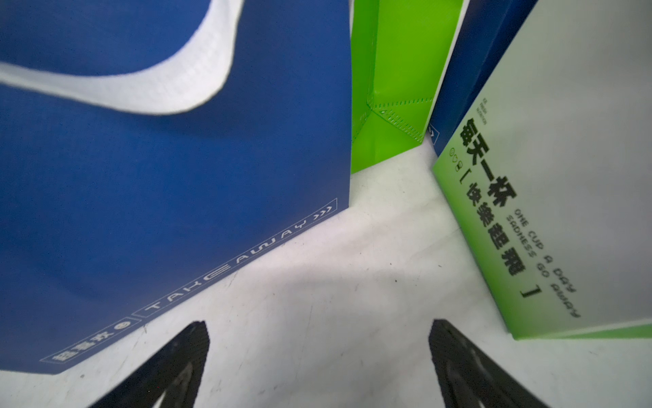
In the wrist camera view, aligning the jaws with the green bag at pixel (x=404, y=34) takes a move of 2 in to the right and 4 in up.
